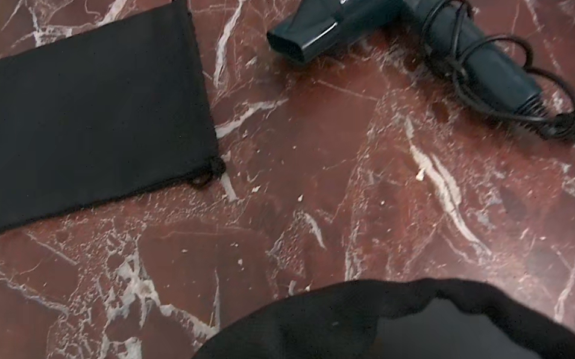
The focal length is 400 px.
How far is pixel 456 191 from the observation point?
0.369 meters

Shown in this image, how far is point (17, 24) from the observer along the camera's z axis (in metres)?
0.476

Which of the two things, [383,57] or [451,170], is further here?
[383,57]

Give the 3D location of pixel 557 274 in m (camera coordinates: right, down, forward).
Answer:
(0.194, 0.069, 0.339)

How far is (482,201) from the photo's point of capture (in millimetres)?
365

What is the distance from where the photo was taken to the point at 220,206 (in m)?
0.364

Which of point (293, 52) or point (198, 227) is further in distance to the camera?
point (293, 52)

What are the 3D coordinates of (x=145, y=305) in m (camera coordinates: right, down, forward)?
(-0.122, 0.102, 0.325)

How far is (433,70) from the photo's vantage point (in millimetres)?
417

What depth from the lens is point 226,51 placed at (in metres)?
0.444

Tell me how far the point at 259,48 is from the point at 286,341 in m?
0.362

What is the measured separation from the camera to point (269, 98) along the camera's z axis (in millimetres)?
415

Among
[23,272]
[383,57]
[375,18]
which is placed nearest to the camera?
[23,272]

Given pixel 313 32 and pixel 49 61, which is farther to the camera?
pixel 49 61

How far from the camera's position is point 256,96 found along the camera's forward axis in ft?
1.368

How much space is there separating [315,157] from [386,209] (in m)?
0.075

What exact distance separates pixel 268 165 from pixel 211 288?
4.69 inches

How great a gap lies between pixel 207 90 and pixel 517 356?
0.362 metres

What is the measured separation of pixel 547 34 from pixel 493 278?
0.750 feet

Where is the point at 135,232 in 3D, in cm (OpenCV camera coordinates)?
(-14.2, 4.6, 35.5)

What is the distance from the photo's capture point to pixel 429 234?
1.156ft

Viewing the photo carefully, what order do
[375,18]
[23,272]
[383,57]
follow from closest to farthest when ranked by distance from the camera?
[23,272] → [375,18] → [383,57]

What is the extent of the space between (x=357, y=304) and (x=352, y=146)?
0.275 meters
